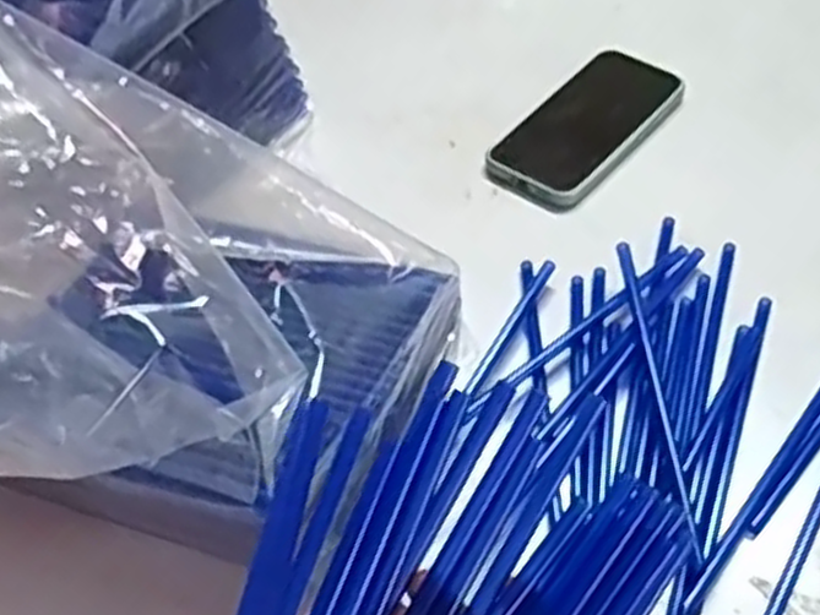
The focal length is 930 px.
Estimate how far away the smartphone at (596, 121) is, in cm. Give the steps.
Opposite edges: (516, 193), (653, 65)
Physical span across the view ~ 13.6 cm
Span in pixels = sqrt((653 - 516)**2 + (193 - 65)**2) = 187 px
Distance = focal length * physical span / span in pixels = 930 * 13.6 / 187 = 67.6 cm
